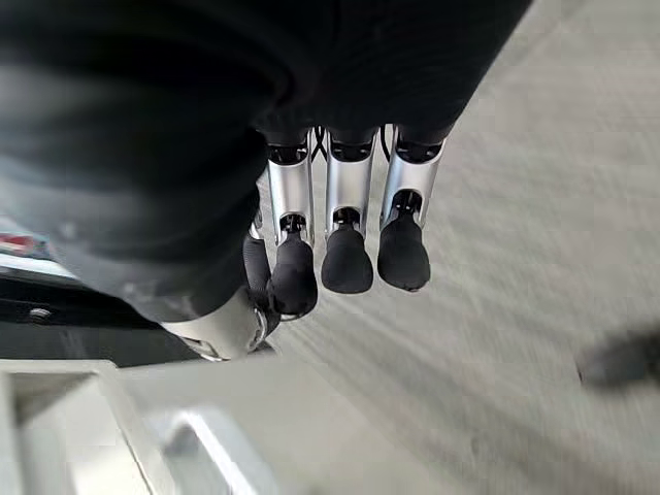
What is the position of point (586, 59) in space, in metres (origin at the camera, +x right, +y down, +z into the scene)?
(0.449, -0.339, 0.536)

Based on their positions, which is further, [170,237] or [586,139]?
[586,139]

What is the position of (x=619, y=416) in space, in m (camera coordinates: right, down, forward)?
(0.404, 0.206, 0.428)

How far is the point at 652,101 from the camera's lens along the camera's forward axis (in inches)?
18.65

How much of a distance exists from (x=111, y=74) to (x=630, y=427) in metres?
0.628

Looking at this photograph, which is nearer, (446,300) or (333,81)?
(333,81)

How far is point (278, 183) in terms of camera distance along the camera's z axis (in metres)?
0.128

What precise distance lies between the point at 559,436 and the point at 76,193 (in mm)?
616

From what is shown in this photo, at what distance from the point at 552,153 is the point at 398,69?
617 millimetres

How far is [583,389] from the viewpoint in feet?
1.496

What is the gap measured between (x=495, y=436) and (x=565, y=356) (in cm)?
16.1

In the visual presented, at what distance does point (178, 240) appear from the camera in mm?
63

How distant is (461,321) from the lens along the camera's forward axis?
0.563 m

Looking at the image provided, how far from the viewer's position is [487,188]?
1.916 ft

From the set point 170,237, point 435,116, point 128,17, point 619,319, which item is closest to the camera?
point 128,17

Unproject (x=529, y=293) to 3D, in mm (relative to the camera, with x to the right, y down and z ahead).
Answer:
(337, 49, 517)

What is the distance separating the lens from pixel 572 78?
1.777ft

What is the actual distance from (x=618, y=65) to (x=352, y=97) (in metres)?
0.699

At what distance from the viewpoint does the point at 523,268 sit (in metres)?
0.528

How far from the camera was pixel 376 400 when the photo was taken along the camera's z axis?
62.0 cm

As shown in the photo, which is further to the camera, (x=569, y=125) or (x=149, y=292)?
(x=569, y=125)

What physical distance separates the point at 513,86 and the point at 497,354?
0.480m

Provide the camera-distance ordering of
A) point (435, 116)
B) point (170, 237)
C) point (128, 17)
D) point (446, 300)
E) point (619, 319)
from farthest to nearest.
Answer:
point (446, 300) → point (619, 319) → point (435, 116) → point (170, 237) → point (128, 17)
